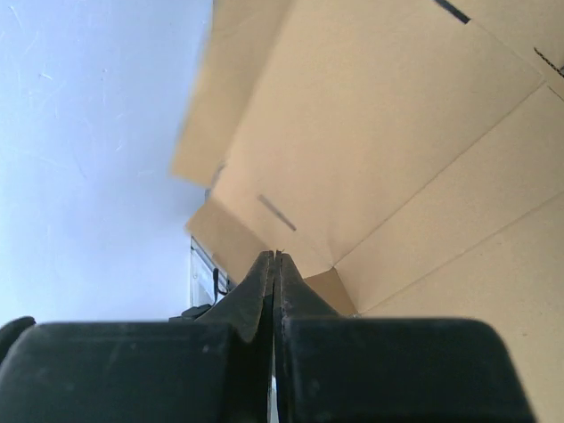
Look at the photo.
Give me the range from the camera to the spot at (168, 261). In m, please. 0.810 m
Quick one: how much further out is the spot at (141, 32) than the spot at (513, 299) in m? 0.360 m
Which is the far one, the spot at (517, 66) or the spot at (110, 316)? The spot at (110, 316)
How far away from the viewer does the spot at (526, 372) sit in m? 0.242 m
